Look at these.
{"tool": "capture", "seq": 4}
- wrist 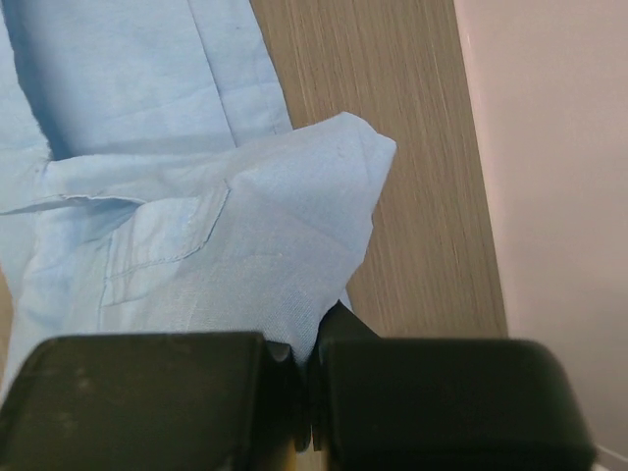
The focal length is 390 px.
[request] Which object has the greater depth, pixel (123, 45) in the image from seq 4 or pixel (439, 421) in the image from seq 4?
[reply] pixel (123, 45) in the image from seq 4
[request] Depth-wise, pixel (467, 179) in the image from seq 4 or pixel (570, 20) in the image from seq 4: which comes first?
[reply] pixel (570, 20) in the image from seq 4
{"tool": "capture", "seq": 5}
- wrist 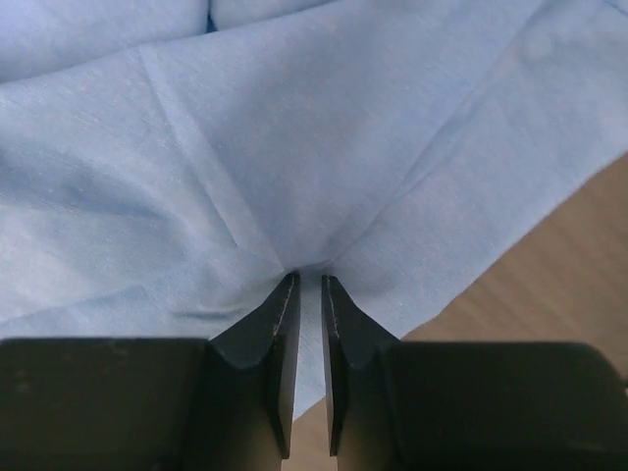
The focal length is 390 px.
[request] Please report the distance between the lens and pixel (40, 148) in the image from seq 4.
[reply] about 0.289 m
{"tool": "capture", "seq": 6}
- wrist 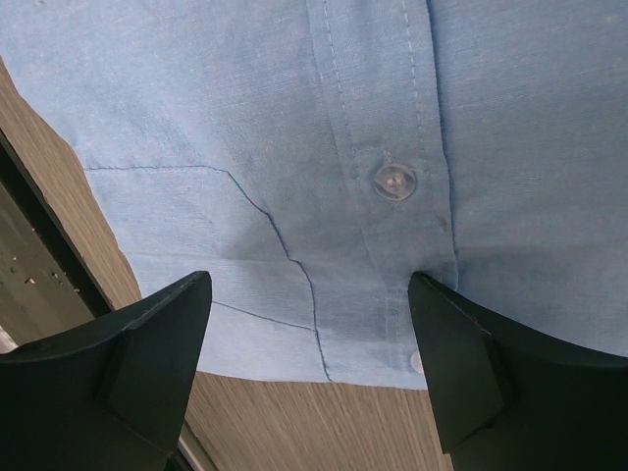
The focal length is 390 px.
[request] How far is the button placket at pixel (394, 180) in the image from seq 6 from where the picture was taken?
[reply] about 0.129 m
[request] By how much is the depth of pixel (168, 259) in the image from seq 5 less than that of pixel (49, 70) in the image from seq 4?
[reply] 0.163 m
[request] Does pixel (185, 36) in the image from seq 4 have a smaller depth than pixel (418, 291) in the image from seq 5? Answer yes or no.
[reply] no
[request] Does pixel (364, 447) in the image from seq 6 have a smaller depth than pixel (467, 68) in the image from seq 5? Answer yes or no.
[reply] no
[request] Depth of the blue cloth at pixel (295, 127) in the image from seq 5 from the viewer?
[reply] about 0.128 m
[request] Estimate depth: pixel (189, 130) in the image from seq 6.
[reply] about 0.146 m
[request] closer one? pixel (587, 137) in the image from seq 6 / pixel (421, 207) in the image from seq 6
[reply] pixel (587, 137) in the image from seq 6
